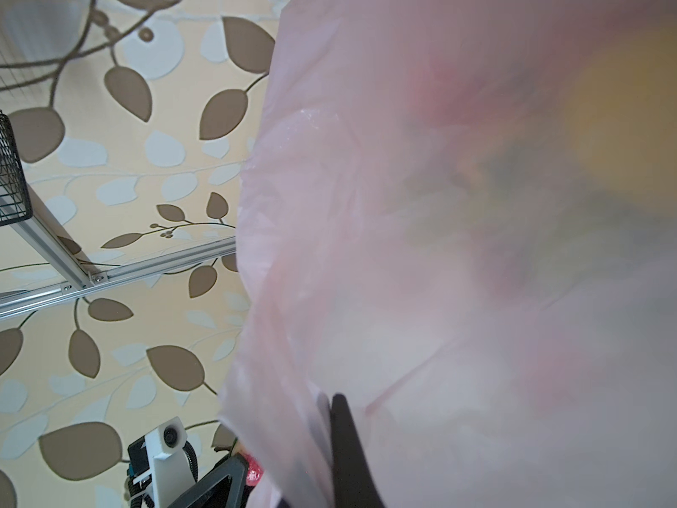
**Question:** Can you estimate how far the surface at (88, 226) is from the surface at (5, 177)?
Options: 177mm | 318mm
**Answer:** 318mm

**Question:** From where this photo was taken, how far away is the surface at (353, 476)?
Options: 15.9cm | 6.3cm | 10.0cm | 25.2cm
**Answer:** 6.3cm

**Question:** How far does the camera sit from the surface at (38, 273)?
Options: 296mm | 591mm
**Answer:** 591mm

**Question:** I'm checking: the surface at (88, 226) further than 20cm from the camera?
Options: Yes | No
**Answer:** Yes

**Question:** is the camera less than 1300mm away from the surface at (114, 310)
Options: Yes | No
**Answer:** Yes

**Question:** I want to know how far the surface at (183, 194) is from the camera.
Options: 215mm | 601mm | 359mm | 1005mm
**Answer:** 601mm

